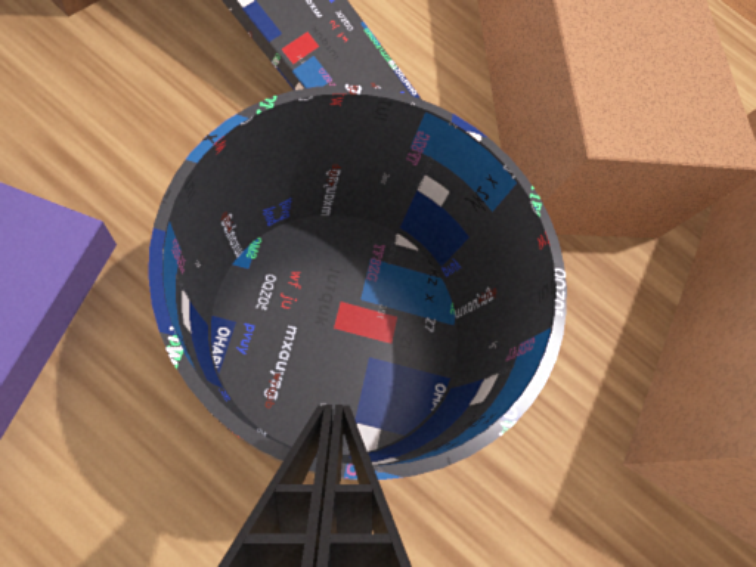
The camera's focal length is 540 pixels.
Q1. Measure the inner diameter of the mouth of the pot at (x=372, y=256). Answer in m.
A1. 0.12

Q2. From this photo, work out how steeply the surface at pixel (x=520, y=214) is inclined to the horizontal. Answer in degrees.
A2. 89

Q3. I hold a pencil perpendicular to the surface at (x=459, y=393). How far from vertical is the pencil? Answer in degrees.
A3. 82

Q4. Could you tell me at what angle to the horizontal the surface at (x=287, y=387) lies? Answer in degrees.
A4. 0

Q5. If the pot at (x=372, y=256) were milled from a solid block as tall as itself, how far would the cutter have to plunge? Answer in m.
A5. 0.08

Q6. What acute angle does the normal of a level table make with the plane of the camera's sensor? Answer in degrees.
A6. 67

